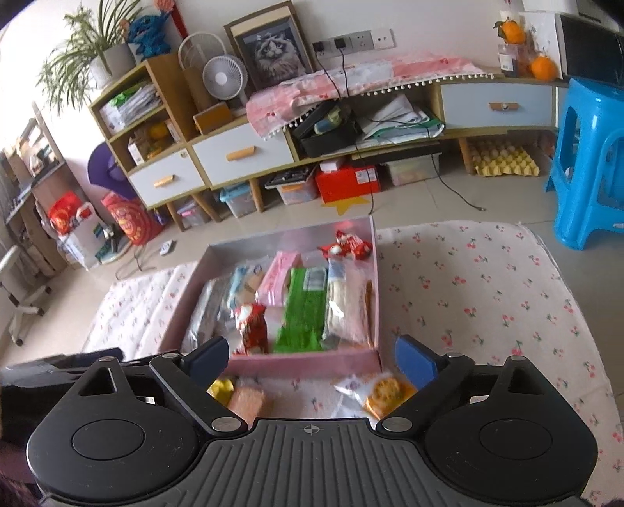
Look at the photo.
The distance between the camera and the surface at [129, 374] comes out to 7 centimeters.
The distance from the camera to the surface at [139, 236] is 138 centimeters.
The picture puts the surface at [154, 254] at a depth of 128 centimeters.
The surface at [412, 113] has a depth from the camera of 86 centimeters.
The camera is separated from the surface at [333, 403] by 26 centimeters.
